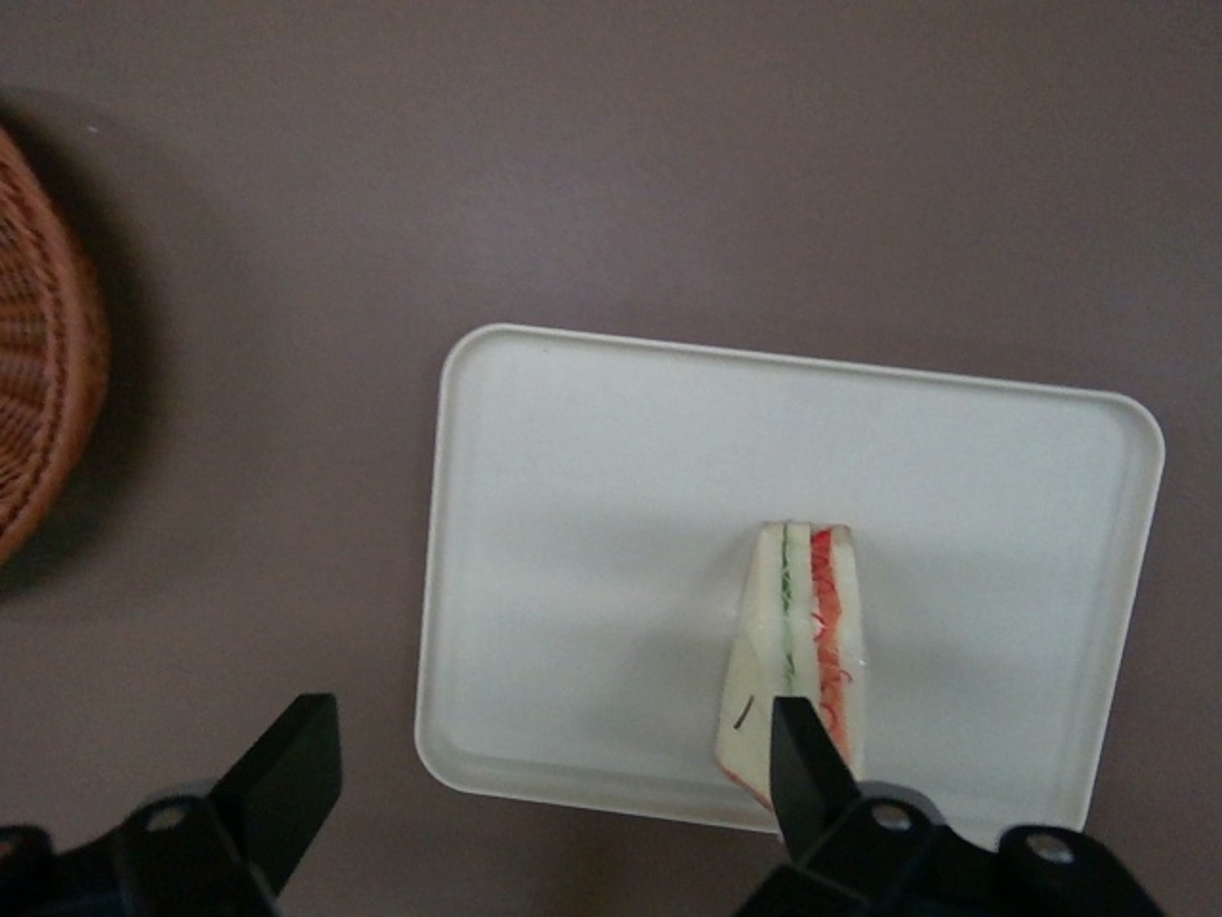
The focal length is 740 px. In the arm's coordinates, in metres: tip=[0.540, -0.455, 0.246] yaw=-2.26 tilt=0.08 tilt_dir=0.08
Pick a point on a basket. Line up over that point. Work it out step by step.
Basket: pixel (52, 323)
Going straight down, the gripper lands at: (616, 516)
Offset right in the image ≈ -0.272 m
Offset up in the image ≈ 0.104 m
Image right, in the arm's axes = (cos(yaw), sin(yaw)) = (cos(-2.26), sin(-2.26)) = (-0.636, -0.772)
Image up, in the arm's axes = (-sin(yaw), cos(yaw)) = (0.772, -0.636)
Move = offset right × image right + offset up × image up = -0.272 × (-0.636, -0.772) + 0.104 × (0.772, -0.636) = (0.253, 0.144) m
Goal = tip + move = (0.540, -0.455) + (0.253, 0.144) = (0.793, -0.311) m
Distance to move = √(0.253² + 0.144²) = 0.291 m
Lined up to begin with (within 0.02 m)? 0.291 ≥ 0.02, so no
